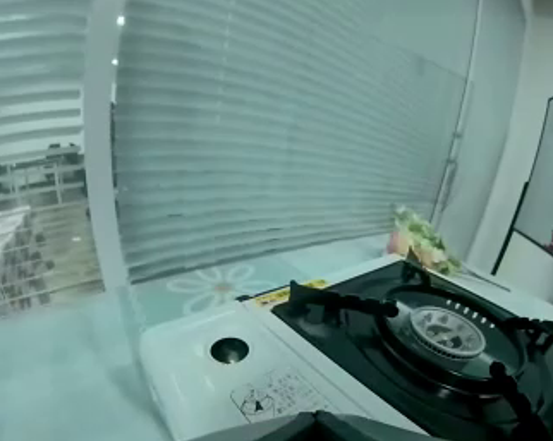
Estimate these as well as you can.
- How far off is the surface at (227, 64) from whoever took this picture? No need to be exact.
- Roughly 0.39 m
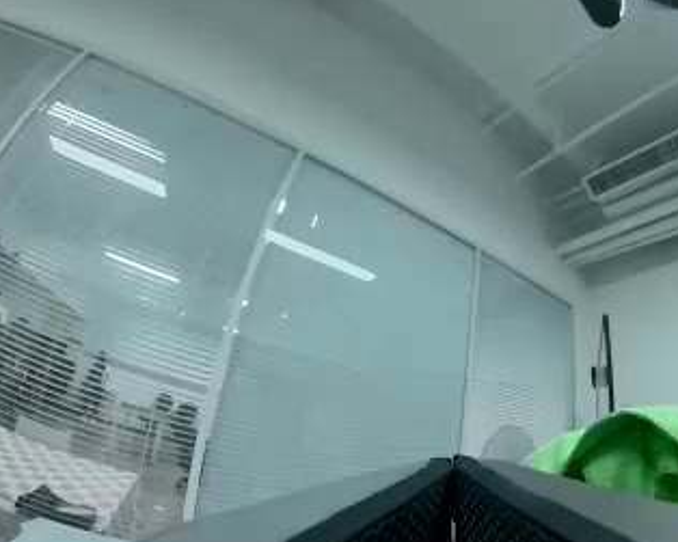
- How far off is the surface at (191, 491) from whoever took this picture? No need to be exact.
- Roughly 0.94 m
